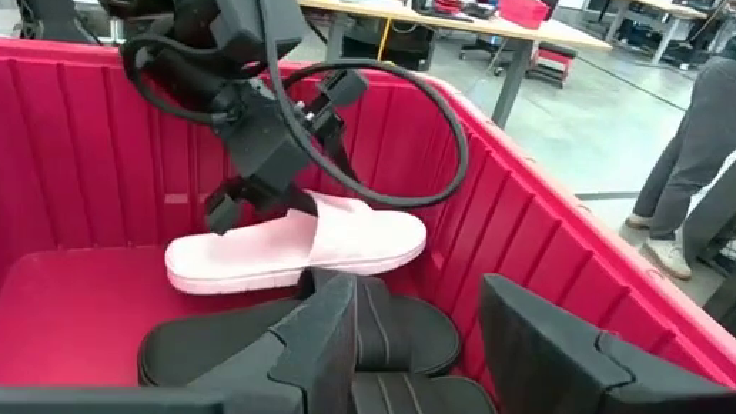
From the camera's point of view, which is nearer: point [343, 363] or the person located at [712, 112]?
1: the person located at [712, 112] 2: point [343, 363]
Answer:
2
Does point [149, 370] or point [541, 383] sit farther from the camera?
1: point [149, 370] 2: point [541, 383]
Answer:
1
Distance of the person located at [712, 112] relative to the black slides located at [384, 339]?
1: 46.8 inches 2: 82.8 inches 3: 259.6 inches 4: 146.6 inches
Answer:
2
